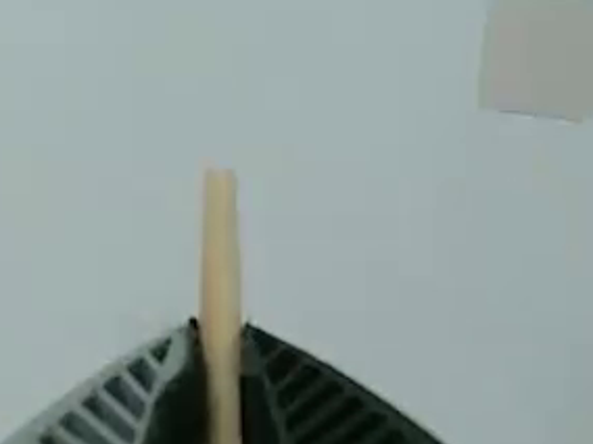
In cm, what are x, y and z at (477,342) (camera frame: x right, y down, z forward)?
(8.3, 5.6, 43.7)

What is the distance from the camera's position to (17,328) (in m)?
0.390

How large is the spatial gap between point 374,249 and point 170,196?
94 mm

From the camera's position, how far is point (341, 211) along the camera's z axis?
414mm

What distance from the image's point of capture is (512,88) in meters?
0.416

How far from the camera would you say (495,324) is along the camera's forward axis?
43.8 cm

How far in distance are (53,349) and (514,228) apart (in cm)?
21.0

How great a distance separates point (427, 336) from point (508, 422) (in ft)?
0.194

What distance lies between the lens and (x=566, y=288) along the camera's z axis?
0.443 meters

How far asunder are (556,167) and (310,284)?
12.6 centimetres

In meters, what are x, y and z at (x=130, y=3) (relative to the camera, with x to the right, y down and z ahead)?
(-0.068, -0.090, 0.384)

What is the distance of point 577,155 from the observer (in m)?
0.432

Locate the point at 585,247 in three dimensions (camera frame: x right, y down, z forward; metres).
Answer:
(0.135, 0.012, 0.441)

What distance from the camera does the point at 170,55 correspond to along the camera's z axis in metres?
0.389

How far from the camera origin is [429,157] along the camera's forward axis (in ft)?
1.373

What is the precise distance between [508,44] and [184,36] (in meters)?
0.142

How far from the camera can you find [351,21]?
40.3cm

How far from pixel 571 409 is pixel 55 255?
0.250 meters
